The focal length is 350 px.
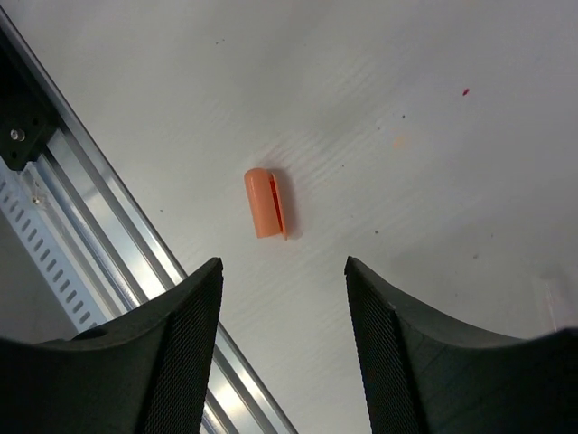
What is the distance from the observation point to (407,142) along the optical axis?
0.186 m

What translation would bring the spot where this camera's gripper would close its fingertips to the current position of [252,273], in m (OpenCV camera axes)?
(-0.021, 0.016, 0.084)

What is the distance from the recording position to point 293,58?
0.665 feet

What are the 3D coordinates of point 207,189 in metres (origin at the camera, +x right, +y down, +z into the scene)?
(-0.054, -0.019, 0.237)

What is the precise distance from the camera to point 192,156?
238mm

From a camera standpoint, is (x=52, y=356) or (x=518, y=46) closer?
(x=52, y=356)

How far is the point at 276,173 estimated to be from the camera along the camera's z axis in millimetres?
216

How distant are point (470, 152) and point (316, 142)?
0.081 metres

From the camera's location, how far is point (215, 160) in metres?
0.231

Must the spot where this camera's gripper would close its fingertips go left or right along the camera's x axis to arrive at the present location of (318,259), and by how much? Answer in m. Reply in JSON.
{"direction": "right", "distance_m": 0.021}

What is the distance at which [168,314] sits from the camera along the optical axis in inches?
3.51

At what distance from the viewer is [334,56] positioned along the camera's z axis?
7.63 inches

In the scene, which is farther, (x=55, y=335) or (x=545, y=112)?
(x=55, y=335)

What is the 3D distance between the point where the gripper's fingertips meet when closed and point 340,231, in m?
0.068

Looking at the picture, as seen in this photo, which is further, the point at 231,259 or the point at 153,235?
the point at 153,235

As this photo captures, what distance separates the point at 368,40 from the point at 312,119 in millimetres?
50

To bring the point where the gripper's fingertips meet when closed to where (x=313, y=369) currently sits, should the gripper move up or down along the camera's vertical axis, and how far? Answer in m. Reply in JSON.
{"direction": "down", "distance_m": 0.076}

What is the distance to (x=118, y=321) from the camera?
86 millimetres

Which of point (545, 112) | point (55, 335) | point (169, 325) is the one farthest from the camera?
point (55, 335)

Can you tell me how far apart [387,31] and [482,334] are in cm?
16.2

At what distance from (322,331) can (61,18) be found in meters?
0.297

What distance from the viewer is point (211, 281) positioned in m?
0.127

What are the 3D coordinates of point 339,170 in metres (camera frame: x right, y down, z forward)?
(0.029, -0.027, 0.202)

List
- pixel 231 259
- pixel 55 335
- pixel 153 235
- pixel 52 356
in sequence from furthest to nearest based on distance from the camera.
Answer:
pixel 55 335 > pixel 153 235 > pixel 231 259 > pixel 52 356

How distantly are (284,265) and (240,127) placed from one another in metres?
0.090

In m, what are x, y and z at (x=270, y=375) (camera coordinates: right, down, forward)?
(-0.011, 0.107, 0.239)

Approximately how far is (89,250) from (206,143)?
0.461 ft
